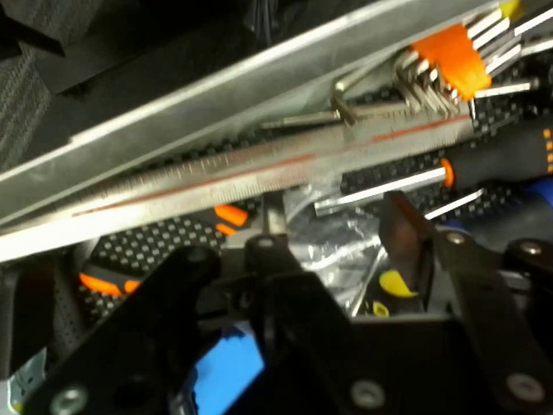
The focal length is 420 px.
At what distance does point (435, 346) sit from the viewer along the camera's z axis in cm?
8.2

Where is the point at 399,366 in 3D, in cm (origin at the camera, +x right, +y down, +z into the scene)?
(2.3, 2.9, 7.8)

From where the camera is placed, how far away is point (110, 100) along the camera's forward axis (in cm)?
107.0

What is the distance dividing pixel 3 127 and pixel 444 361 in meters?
1.241

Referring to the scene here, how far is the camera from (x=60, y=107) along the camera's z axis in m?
1.067

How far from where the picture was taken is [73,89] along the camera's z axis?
1061 mm

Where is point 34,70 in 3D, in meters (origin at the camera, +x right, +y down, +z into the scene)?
(-0.600, -0.340, 1.049)

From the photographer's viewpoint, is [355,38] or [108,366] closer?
[108,366]

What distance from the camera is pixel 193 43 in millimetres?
1059

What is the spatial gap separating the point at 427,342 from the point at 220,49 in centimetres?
108.1

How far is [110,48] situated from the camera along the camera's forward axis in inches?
39.58

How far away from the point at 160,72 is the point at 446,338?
109.5 centimetres

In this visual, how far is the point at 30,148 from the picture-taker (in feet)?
3.532

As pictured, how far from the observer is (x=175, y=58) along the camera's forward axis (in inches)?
41.76

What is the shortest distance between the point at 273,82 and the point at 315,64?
25mm

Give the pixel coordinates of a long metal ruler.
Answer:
(228, 178)
